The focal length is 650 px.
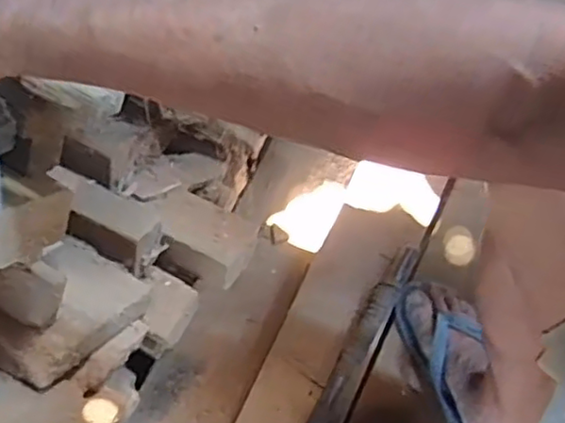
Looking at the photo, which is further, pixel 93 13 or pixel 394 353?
pixel 394 353

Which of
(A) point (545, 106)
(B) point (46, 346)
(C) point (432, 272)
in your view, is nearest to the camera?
(A) point (545, 106)

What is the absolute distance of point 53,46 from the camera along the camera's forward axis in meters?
0.32

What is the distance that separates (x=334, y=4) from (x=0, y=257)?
267 millimetres

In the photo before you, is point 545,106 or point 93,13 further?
point 93,13

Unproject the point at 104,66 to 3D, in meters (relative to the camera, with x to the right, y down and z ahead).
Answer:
(-0.090, -0.073, 0.325)

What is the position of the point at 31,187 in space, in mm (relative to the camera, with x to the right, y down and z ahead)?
(-174, -16, 436)

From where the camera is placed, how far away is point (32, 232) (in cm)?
43.8

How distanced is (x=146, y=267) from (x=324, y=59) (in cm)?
47.0

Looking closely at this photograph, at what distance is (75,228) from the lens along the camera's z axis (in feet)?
2.26

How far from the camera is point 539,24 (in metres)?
0.30

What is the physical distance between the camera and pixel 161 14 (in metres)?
0.32

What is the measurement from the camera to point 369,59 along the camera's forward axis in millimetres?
306

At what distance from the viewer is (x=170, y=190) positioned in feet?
2.46

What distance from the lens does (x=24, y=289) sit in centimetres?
53.2

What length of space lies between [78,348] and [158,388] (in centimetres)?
34.7

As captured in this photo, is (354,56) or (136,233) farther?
(136,233)

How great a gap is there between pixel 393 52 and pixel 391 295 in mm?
566

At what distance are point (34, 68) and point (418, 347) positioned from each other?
649 mm

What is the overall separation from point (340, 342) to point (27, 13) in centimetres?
62.2

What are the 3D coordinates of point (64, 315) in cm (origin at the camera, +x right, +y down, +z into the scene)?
(-20.0, 9.5, 57.3)

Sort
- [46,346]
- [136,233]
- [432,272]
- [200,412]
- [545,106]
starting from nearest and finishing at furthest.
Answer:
[545,106]
[46,346]
[136,233]
[200,412]
[432,272]

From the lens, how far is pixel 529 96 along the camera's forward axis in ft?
0.96
